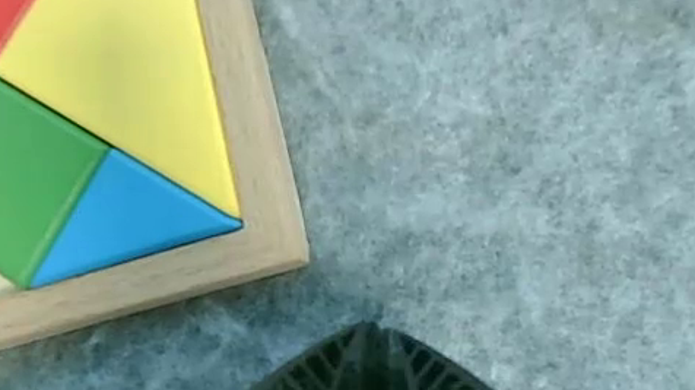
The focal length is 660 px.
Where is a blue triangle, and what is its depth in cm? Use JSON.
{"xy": [130, 216], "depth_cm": 13.6}
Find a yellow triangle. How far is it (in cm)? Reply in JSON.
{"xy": [107, 48], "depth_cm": 14.1}
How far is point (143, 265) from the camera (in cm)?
13.5
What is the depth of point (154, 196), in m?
0.14
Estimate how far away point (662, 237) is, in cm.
13.0
